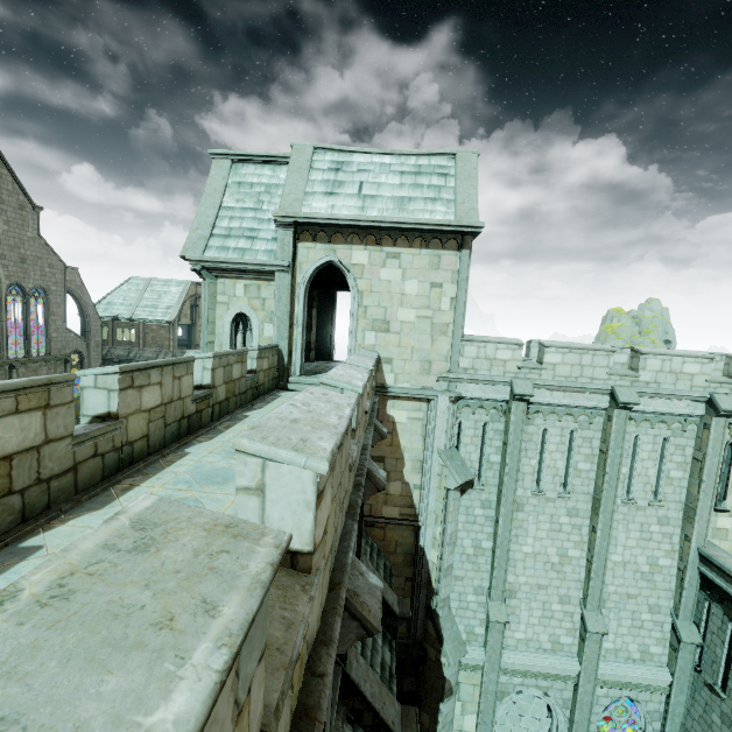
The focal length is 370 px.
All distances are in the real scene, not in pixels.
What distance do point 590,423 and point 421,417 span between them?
5965 millimetres

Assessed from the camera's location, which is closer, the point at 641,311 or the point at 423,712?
the point at 423,712

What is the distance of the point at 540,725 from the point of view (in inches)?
566

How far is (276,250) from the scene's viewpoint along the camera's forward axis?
12.8m

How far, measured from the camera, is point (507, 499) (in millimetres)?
13167

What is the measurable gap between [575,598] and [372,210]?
15667 mm

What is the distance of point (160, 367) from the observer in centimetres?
629

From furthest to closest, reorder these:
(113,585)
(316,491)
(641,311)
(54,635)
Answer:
(641,311) > (316,491) > (113,585) > (54,635)

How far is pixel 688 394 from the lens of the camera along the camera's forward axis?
12569mm

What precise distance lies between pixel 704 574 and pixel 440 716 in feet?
34.3

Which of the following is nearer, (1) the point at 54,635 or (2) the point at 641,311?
(1) the point at 54,635

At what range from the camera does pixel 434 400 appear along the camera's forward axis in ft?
43.2

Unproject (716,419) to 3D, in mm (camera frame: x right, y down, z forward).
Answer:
(11736, 1762, 12416)

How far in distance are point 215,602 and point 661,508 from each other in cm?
1712

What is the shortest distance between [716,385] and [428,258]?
1071 cm

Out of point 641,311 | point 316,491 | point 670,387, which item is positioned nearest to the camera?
point 316,491

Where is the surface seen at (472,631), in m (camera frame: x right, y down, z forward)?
(4.00, 9.90, 13.94)

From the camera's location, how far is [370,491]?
6.83 metres

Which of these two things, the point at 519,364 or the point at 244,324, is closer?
the point at 519,364

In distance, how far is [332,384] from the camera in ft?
17.8

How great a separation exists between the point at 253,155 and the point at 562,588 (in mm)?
20024

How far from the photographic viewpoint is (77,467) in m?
4.71

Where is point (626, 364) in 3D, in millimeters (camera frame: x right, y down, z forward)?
(11247, -93, 16019)
